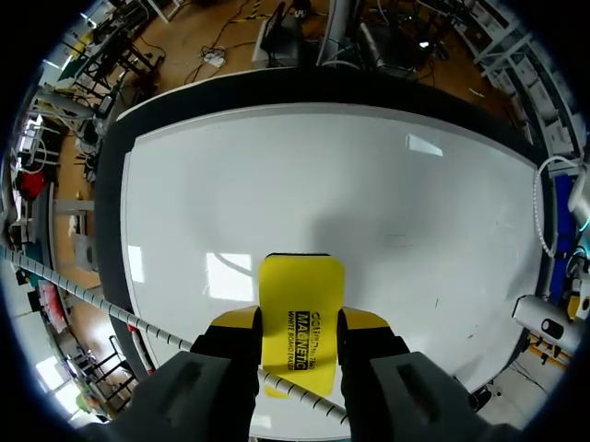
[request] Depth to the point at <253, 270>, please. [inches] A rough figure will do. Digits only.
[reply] 8
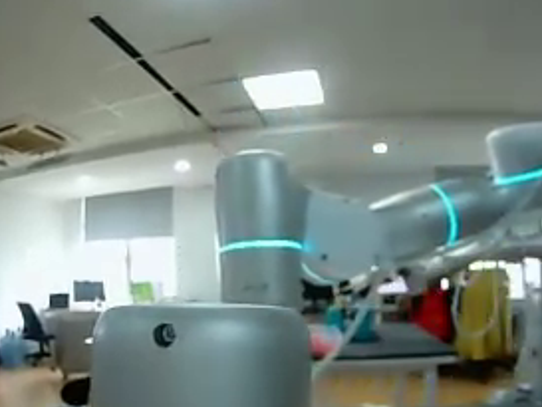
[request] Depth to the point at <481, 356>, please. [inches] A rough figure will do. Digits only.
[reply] 141
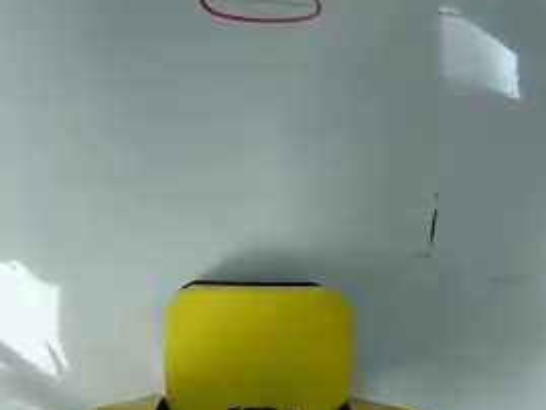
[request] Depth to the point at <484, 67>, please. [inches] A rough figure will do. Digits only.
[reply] 6
